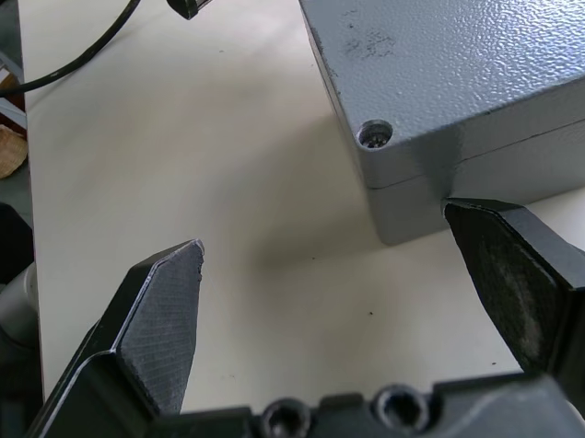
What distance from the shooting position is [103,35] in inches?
9.55

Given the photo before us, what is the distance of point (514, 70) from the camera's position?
7.6 cm

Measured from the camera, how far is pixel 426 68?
80 millimetres

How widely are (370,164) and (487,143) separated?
28 mm

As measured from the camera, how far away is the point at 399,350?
10.6cm

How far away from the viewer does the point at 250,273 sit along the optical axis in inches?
5.23

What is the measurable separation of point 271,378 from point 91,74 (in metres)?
0.226

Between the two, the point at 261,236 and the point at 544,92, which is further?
the point at 261,236

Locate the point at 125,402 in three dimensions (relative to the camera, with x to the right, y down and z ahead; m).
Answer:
(-0.029, 0.032, 0.063)

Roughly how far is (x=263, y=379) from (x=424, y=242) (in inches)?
2.72

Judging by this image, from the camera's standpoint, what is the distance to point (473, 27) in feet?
0.276

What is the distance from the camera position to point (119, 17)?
24.4 centimetres

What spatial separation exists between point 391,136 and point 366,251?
5.7cm

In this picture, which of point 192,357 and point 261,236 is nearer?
point 192,357

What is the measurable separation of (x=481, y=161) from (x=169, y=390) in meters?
0.088

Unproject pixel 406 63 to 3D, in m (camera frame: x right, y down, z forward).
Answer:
(0.027, -0.037, 0.084)

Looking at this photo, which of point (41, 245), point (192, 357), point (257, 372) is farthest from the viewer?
point (41, 245)

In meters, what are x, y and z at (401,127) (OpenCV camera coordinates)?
(0.023, -0.020, 0.077)

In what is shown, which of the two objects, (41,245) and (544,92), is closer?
(544,92)

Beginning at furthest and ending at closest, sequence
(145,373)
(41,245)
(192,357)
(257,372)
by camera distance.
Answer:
(41,245)
(257,372)
(192,357)
(145,373)

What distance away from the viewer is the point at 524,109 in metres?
0.076

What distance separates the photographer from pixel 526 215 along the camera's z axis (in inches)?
2.91

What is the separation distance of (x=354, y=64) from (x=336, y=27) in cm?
1.5
